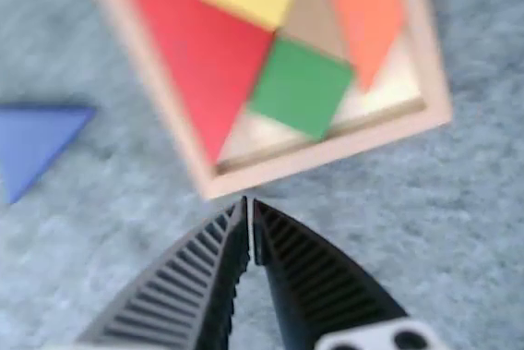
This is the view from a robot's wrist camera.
- Mirror the photo across its vertical centre line. From the green square at (302, 87), which way is the blue triangle at (33, 135) now, left or right?
a. left b. right
- b.
- If a push sent the blue triangle at (33, 135) sliding away from the red triangle at (213, 52), which direction would it head from the camera's viewpoint, right or left?
a. left b. right
- a.
